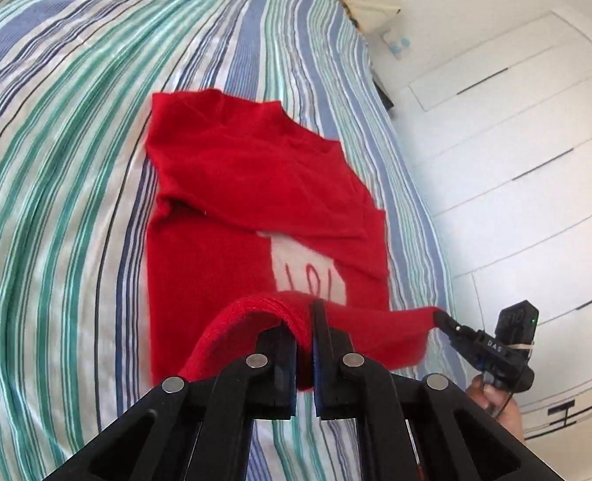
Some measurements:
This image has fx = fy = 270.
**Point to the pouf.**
I'd need a view that shows the pouf, and this one doesn't.

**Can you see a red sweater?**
yep

